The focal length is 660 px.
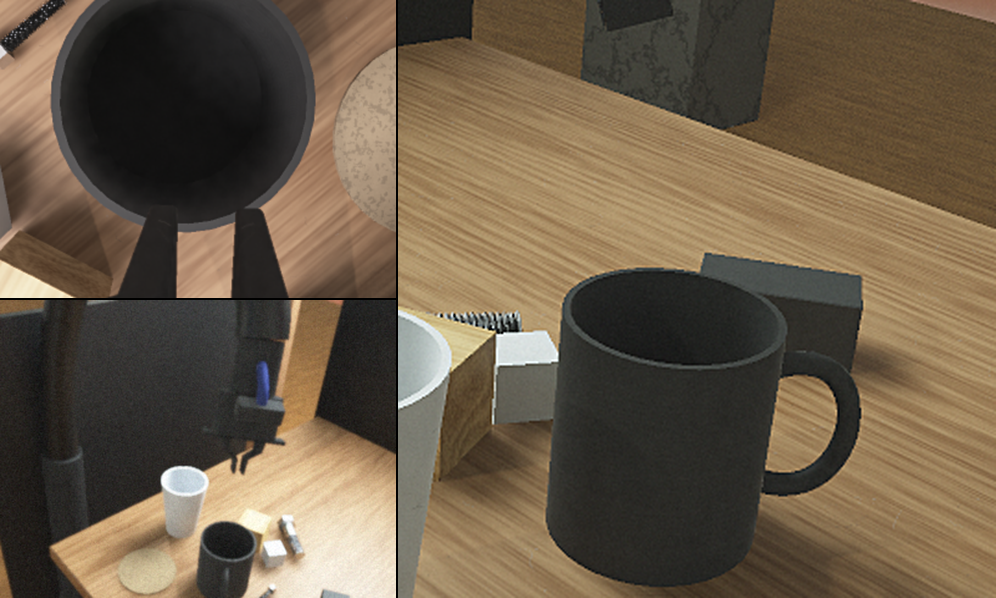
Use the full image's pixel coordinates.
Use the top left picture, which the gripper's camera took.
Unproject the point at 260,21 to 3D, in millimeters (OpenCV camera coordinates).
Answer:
(23, -47, 241)

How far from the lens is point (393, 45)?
12.55 inches

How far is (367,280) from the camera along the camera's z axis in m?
0.329

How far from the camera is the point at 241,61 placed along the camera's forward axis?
0.310 m

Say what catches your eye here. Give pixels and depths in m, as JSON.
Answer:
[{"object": "block", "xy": [28, 287], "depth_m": 0.266}, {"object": "mug", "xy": [184, 90], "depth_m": 0.310}, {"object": "bolt", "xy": [20, 33], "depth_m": 0.297}]

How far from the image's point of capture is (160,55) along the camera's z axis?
1.009 feet

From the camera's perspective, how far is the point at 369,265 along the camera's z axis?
328 mm

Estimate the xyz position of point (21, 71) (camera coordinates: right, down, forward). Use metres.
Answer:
(-0.083, -0.036, 0.308)

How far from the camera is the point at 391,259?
12.93 inches

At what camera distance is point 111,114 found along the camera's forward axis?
308 mm

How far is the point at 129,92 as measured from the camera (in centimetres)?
30.8
